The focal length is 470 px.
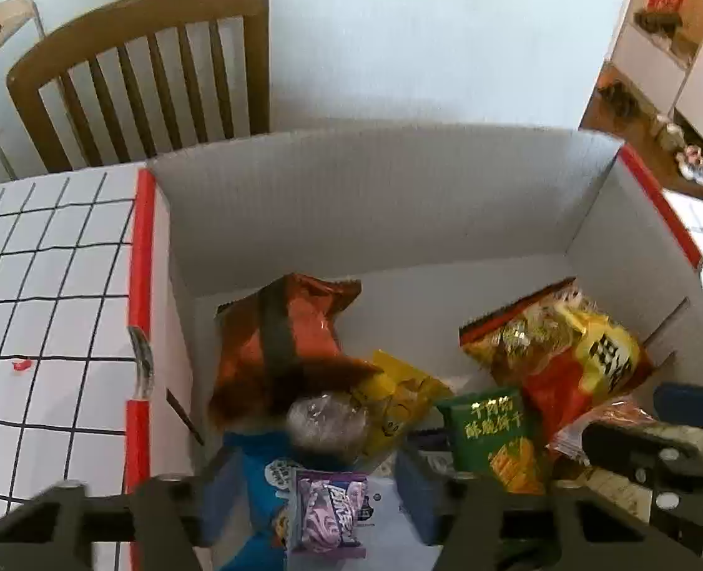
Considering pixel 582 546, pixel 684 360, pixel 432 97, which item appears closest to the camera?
pixel 582 546

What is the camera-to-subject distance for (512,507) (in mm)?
83

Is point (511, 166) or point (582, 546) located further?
point (511, 166)

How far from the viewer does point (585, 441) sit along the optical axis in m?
0.160

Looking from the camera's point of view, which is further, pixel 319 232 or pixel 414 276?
pixel 414 276

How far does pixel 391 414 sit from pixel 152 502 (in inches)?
6.01

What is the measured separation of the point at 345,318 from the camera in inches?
11.10

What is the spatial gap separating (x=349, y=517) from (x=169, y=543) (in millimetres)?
116

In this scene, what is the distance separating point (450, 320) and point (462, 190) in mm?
81

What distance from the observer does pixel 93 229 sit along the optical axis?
31.7 centimetres

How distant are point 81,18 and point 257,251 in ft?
2.013

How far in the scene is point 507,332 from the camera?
23.2 centimetres

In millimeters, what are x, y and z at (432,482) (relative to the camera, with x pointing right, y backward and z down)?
(19, -97, 44)

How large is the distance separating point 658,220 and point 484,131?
0.114 m

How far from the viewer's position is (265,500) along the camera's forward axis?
0.180 meters

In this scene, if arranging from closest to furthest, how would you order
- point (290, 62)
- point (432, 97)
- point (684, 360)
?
point (684, 360), point (290, 62), point (432, 97)

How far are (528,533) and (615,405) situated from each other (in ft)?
0.448

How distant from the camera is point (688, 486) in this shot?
9.8 centimetres

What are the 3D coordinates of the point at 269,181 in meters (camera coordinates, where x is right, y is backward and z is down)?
(-0.040, -0.229, -0.053)

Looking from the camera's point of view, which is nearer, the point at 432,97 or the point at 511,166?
the point at 511,166

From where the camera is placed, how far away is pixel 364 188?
0.813 feet

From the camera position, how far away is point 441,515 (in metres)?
0.086

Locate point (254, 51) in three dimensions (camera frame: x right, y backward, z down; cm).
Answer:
(-16.5, -75.3, -42.5)
